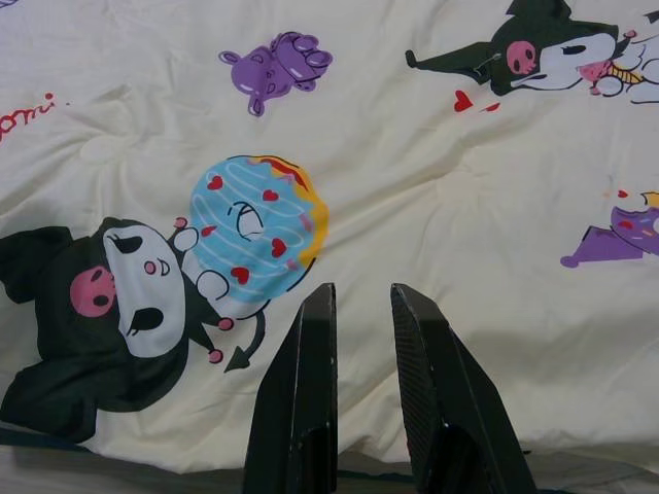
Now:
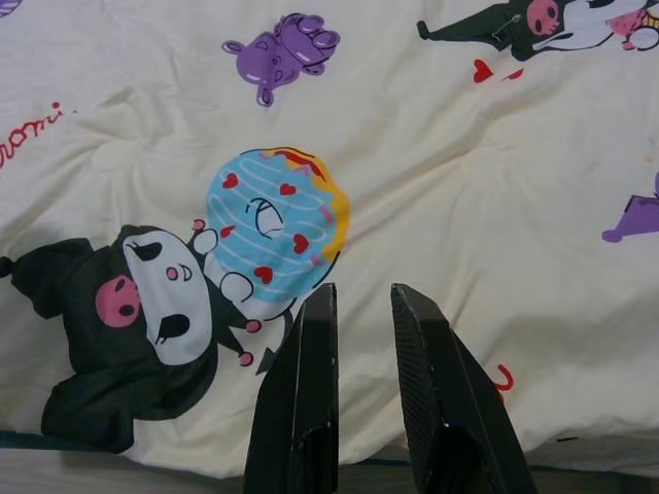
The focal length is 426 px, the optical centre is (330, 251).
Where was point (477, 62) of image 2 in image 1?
[458, 92]
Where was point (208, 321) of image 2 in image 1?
[182, 316]
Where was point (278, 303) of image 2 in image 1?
[252, 303]
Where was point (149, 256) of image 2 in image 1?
[129, 249]
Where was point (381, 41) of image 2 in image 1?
[371, 65]
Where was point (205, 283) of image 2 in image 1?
[182, 279]
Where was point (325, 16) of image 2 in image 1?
[319, 37]
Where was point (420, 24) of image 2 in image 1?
[408, 53]
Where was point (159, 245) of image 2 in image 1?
[139, 239]
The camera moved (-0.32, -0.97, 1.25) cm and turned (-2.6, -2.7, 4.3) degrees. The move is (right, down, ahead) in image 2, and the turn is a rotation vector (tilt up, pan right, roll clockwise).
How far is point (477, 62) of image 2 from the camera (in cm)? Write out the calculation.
Match in image 1: (458, 92)
Lens distortion: small
With the camera's turn undone = (458, 92) rotated by (2.6, 2.7, -4.3) degrees = (469, 57)
Shift in x = 469 - 477 = -8 px, too small to triangulate
Estimated depth ≈ 39.3 cm
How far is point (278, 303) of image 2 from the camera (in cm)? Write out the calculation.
Match in image 1: (252, 303)
Lens distortion: small
With the camera's turn undone = (252, 303) rotated by (2.6, 2.7, -4.3) degrees = (276, 288)
Shift in y = 288 - 303 = -15 px
Pixels from centre = 288 - 251 = 37 px
Depth = (focal length * move down - pixels from centre * move ahead) / shift = (426 * (-0.97) - 37 * 1.25) / (-15) = (-413.22 - 46.25) / (-15) = -459.47 / (-15) = 30.6 cm
